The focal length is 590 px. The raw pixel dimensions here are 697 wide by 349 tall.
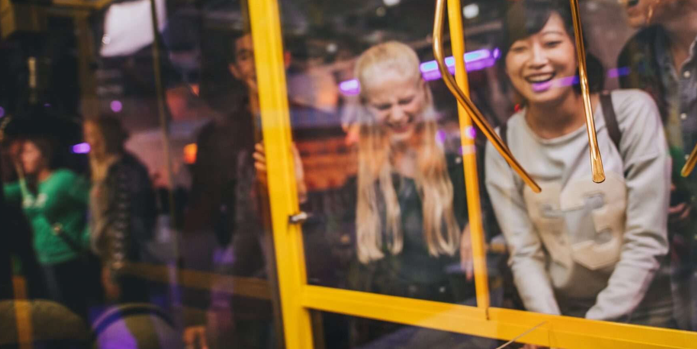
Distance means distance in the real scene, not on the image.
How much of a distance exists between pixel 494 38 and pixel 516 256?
600mm

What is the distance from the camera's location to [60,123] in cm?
191

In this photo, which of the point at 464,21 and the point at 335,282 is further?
the point at 335,282

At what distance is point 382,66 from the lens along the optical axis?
1.90 m

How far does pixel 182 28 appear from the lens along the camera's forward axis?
217 centimetres

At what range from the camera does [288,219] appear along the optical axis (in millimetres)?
2173

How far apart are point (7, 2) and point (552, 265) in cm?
179

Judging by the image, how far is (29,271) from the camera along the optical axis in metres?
1.84

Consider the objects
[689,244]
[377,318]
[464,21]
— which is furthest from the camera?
[377,318]

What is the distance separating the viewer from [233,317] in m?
2.22

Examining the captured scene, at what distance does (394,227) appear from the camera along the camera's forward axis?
1.92 metres

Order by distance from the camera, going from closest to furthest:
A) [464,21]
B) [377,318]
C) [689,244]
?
[689,244] → [464,21] → [377,318]

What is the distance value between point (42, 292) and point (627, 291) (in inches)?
67.0

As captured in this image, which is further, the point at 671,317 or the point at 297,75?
the point at 297,75

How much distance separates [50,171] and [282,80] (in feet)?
2.71

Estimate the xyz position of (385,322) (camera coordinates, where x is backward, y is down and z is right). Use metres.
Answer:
(-1.93, 0.49, 0.12)

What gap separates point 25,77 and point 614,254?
1781 millimetres

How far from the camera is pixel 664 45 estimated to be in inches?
52.3

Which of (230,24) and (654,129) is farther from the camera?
(230,24)

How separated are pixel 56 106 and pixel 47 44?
0.65 feet

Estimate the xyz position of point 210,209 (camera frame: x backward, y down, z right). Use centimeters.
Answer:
(-218, 13, -51)

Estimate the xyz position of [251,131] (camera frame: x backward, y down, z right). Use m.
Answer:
(-2.20, -0.16, -0.36)

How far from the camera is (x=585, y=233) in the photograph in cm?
149
